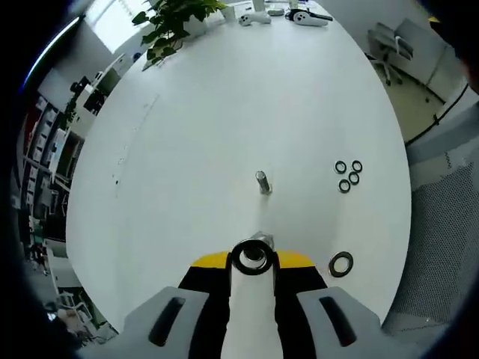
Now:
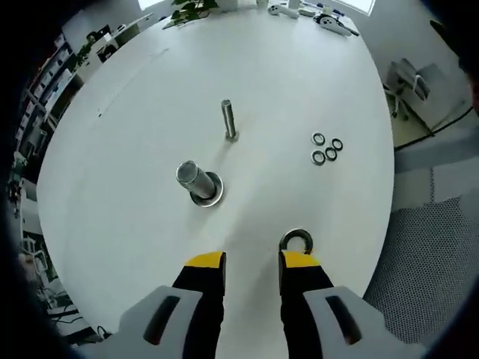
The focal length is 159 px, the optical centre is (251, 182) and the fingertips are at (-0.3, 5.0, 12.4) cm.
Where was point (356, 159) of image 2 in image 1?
[376, 175]
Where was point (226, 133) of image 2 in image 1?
[260, 190]
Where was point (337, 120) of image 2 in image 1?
[347, 133]
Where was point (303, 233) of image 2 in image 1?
[344, 254]
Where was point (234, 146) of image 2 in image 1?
[271, 198]
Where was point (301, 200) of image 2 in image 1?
[338, 229]
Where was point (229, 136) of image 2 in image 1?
[264, 192]
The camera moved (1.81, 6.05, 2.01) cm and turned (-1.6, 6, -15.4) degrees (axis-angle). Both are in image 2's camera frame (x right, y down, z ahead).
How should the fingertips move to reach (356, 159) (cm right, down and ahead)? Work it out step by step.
In image 1: (376, 175)
Lens distortion: too large to triangulate
Depth ≈ 18.0 cm
Right of the camera ≈ 14.4 cm
Down from the camera ≈ -3.1 cm
From the fingertips = (right, down, depth) - fingertips = (14.4, -3.1, 18.0) - (-0.3, 5.0, 12.4) = (14.7, -8.1, 5.6) cm
Would closing now pinch that exact spot? no
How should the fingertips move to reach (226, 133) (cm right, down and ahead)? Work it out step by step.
In image 1: (260, 190)
Lens distortion: small
Corrected for the turn = (260, 190) rotated by (1.6, -6, 15.4) degrees = (242, 185)
Disparity in y = 185 - 133 = 52 px
Pixels from centre = 185 - 182 = 3 px
Depth = (focal length * move down - pixels from centre * move ahead) / disparity = (159 * 6.05 - 3 * 2.01) / 52 = (961.95 - 6.03) / 52 = 955.92 / 52 = 18.4 cm
Right of the camera ≈ -3.0 cm
Down from the camera ≈ -5.9 cm
From the fingertips = (right, down, depth) - fingertips = (-3.0, -5.9, 18.4) - (-0.3, 5.0, 12.4) = (-2.7, -10.9, 6.0) cm
Would closing now pinch that exact spot? no
